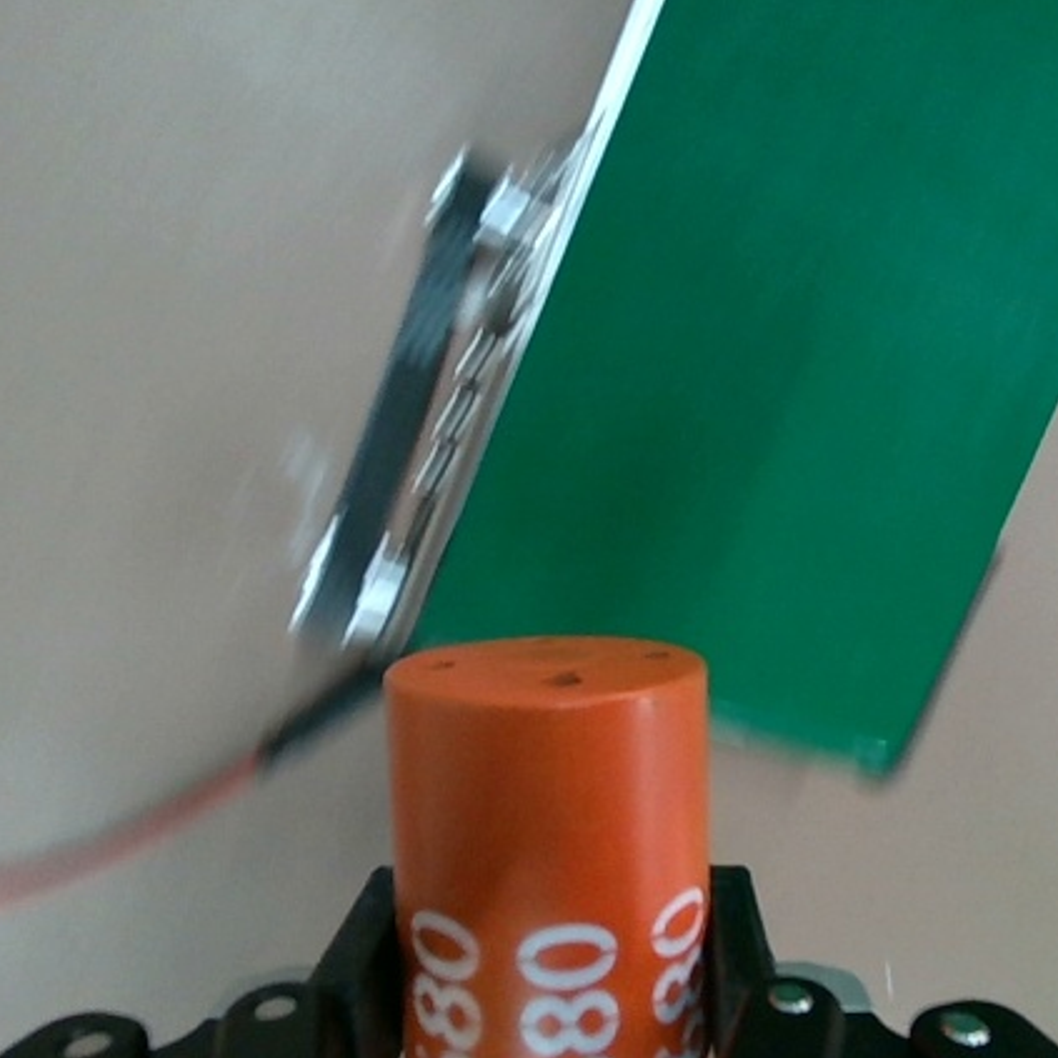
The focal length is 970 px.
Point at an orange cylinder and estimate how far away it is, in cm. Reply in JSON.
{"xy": [551, 754], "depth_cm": 11.9}
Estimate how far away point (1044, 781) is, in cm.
40.3
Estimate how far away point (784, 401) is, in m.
0.251
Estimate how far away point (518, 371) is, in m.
0.230
